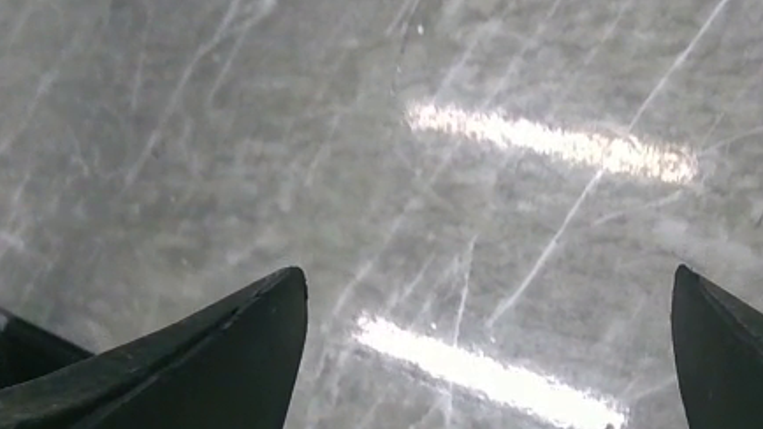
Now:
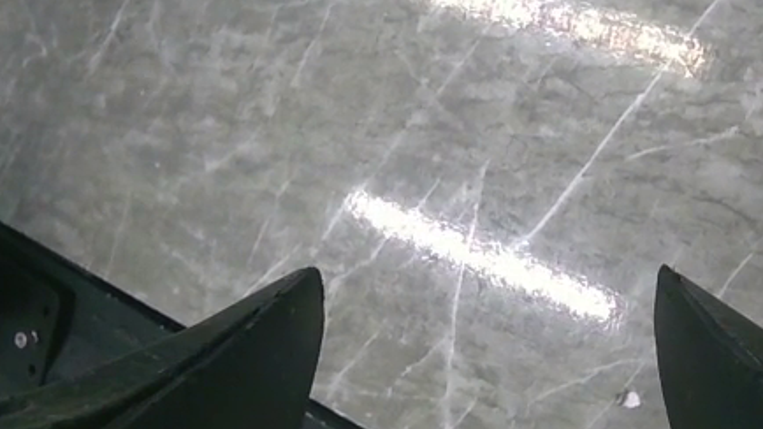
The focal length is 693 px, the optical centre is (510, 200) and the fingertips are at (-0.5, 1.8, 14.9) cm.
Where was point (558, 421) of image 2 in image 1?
out of view
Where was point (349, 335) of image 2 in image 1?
[356, 402]
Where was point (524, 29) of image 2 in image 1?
[501, 123]
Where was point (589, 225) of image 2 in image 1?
[564, 284]
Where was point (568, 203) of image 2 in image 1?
[545, 266]
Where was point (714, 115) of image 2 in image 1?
[661, 182]
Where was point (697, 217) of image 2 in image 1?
[654, 268]
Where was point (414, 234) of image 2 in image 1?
[414, 304]
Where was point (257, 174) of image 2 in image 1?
[274, 263]
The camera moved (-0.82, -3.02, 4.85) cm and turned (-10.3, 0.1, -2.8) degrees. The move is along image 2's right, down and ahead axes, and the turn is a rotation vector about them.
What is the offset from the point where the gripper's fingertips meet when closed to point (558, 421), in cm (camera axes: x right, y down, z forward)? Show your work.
In image 1: out of view, so can't triangulate
Depth by eye ~ 30.6 cm
Right of the camera = (x - centre x) * depth / focal length = (558 - 510) * 30.6 / 693 = 2.1 cm
Down from the camera = (y - centre y) * depth / focal length = (421 - 200) * 30.6 / 693 = 9.8 cm
From the fingertips = (right, down, depth) - fingertips = (2.1, 9.8, 30.6) - (-0.5, 1.8, 14.9) = (2.6, 8.0, 15.7) cm
Between the fingers? no
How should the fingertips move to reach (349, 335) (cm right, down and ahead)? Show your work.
In image 1: (356, 402)
Lens distortion: small
Corrected for the turn = (356, 402) rotated by (10.3, -0.1, 2.8) degrees = (354, 265)
Disparity in y = 265 - 335 = -70 px
Pixels from centre = 265 - 200 = 65 px
Depth = (focal length * move down - pixels from centre * move ahead) / disparity = (693 * (-3.02) - 65 * 4.85) / (-70) = (-2092.86 - 315.25) / (-70) = -2408.11 / (-70) = 34.4 cm
Right of the camera = (x - centre x) * depth / focal length = (349 - 510) * 34.4 / 693 = -8.0 cm
Down from the camera = (y - centre y) * depth / focal length = (335 - 200) * 34.4 / 693 = 6.7 cm
From the fingertips = (right, down, depth) - fingertips = (-8.0, 6.7, 34.4) - (-0.5, 1.8, 14.9) = (-7.5, 4.9, 19.5) cm
Between the fingers? no
